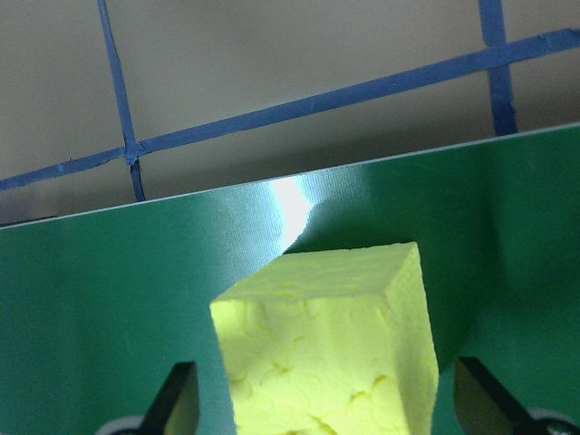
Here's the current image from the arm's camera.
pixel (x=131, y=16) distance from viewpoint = 290 millimeters
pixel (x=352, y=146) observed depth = 242 millimeters
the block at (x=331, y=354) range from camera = 120 millimeters
